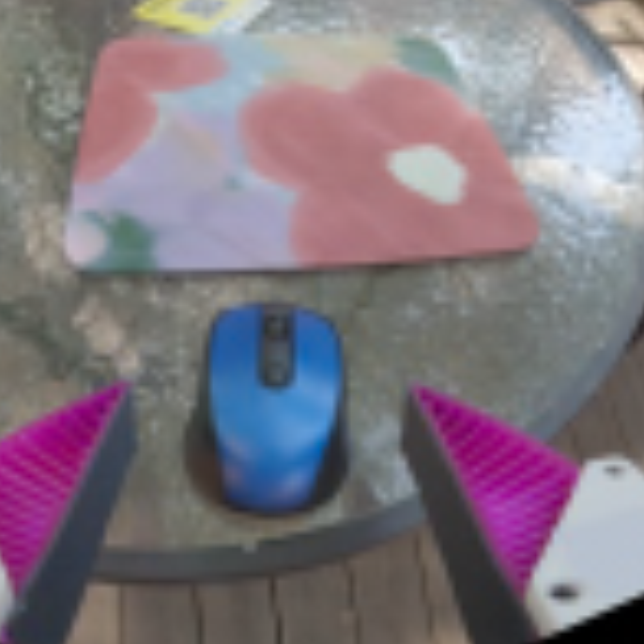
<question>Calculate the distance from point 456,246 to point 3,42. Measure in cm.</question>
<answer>I'd say 35.5cm.</answer>
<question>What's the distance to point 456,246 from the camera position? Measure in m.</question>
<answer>The camera is 0.296m from point 456,246.</answer>
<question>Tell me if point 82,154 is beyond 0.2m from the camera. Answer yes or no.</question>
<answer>yes</answer>
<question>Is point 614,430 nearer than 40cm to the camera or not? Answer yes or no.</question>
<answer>no</answer>
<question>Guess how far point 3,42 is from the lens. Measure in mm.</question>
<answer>Looks like 347mm.</answer>
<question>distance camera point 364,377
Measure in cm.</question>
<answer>Roughly 25.3cm from the viewpoint.</answer>
